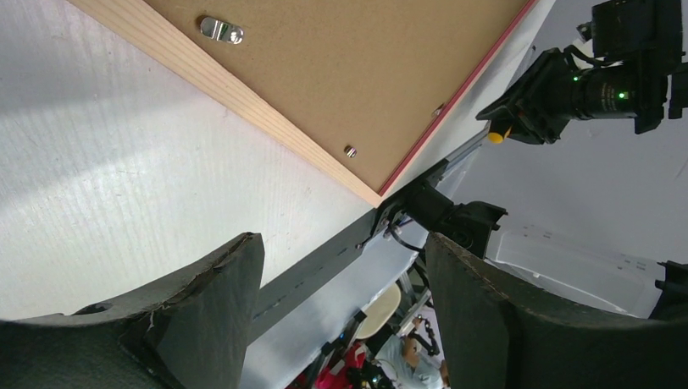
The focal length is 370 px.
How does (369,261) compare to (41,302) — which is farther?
(369,261)

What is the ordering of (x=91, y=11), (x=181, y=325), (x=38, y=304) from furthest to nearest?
(x=38, y=304) → (x=91, y=11) → (x=181, y=325)

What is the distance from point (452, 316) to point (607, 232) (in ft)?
2.643

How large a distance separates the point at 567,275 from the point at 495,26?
0.300 metres

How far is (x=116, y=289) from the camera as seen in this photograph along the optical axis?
224 mm

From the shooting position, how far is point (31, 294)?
0.181 meters

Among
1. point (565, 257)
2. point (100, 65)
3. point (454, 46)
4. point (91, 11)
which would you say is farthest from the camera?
point (565, 257)

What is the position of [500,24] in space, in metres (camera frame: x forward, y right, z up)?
(0.402, 0.173, 0.188)

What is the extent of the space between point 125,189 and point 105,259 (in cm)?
4.7

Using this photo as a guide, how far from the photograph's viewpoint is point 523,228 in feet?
1.594

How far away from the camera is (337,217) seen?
16.83 inches

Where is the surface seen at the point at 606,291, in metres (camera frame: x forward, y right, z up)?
(0.407, 0.296, -0.109)

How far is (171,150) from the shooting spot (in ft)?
0.629

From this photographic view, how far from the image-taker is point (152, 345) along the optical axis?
0.067 meters

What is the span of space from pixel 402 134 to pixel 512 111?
0.179 metres

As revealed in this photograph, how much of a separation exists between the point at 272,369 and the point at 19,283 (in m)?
0.551

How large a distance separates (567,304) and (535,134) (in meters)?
0.462

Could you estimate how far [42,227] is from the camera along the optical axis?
164 millimetres

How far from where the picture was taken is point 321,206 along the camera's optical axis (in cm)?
37.4

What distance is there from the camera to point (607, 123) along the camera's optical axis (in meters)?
0.649

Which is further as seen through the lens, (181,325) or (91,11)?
(91,11)

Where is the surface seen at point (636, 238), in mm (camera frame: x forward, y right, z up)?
(705, 574, -87)

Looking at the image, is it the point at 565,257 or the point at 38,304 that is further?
the point at 565,257
